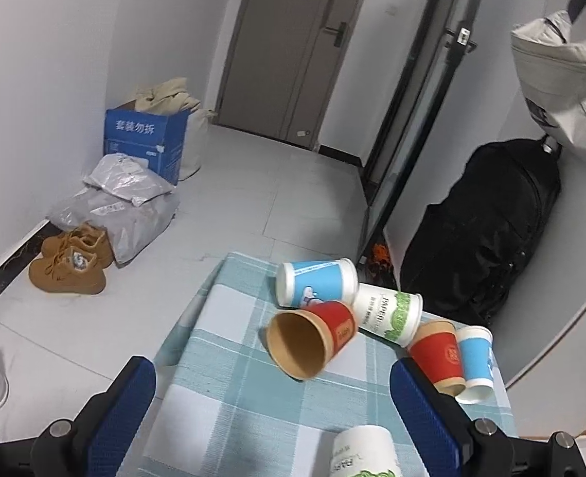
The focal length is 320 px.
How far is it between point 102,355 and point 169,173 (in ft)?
2.677

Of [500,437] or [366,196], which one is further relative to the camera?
[366,196]

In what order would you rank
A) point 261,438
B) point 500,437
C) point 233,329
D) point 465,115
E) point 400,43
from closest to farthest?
point 500,437 → point 261,438 → point 233,329 → point 465,115 → point 400,43

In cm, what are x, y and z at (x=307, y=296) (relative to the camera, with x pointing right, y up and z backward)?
(1.6, -6.5, -35.0)

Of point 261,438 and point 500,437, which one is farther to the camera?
point 261,438

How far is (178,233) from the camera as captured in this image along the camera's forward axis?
1129 mm

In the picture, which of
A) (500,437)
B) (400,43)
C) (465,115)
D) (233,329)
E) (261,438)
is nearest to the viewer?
(500,437)

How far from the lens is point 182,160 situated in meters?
1.383

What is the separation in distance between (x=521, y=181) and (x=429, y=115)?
0.536 meters

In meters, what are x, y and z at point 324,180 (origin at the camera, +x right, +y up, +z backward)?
(0.206, 0.374, -2.020)

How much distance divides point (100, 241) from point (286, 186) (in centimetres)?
111.3

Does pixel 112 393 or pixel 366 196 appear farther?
pixel 366 196

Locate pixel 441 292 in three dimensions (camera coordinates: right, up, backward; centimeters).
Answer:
(30.3, -10.2, -58.6)

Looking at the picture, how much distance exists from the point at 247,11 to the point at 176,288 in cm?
214.6

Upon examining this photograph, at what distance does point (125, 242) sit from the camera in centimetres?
86.5

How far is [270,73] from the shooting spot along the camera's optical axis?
2202 millimetres

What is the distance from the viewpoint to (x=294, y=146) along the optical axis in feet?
8.156

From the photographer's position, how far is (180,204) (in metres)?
1.288

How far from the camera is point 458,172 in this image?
36.50 inches

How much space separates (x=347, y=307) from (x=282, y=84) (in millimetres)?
2291

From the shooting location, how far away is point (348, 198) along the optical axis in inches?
74.33

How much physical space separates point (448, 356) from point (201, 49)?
2.213 metres

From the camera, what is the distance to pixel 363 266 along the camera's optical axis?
1.239 metres
